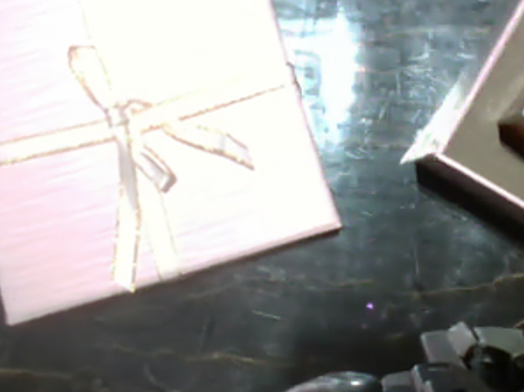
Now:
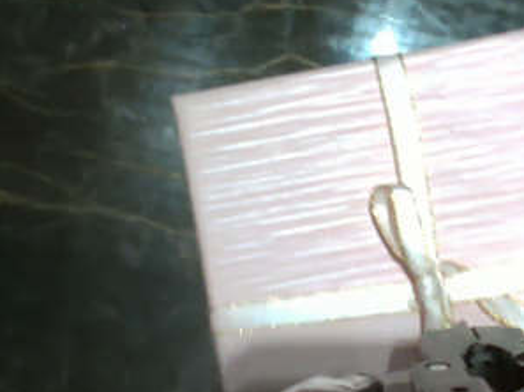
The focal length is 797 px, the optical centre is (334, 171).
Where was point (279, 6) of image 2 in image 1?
out of view
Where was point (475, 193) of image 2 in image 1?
[150, 47]
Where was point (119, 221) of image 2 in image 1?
out of view
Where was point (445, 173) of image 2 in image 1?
[126, 35]
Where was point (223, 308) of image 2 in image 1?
out of view
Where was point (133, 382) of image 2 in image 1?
out of view
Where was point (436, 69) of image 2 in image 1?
out of view
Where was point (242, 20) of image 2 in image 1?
out of view
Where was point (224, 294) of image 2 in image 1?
out of view
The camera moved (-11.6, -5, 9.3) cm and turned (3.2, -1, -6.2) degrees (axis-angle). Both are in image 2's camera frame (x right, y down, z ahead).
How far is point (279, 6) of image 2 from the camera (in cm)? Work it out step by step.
Same point in image 1: out of view, so can't triangulate
Estimated depth ≈ 30.3 cm
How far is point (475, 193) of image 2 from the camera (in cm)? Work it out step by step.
Same point in image 1: (150, 47)
Lens distortion: small
Without the rotation = (150, 47) rotated by (-3.2, 1, 6.2) degrees = (178, 74)
Disparity in x = 178 - 475 = -297 px
Pixels from centre = 178 - 334 = -156 px
Depth = (focal length * move right - pixels from centre * move ahead) / disparity = (797 * (-11.6) - (-156) * 9.3) / (-297) = (-9245.2 - (-1450.8)) / (-297) = -7794.4 / (-297) = 26.2 cm
